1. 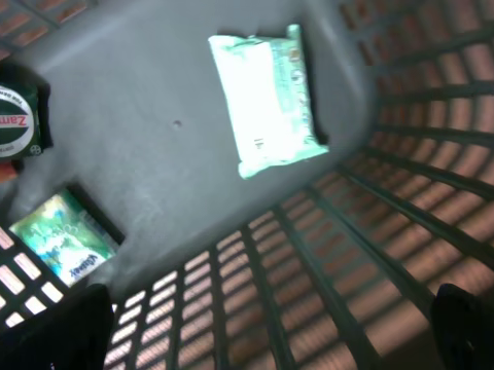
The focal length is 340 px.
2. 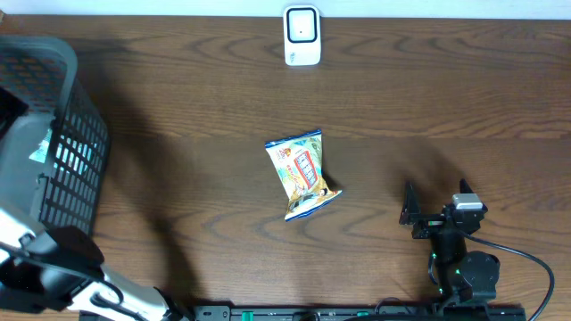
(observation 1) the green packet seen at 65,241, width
To fit around the green packet seen at 65,241, the fingers should spread 7.1 centimeters.
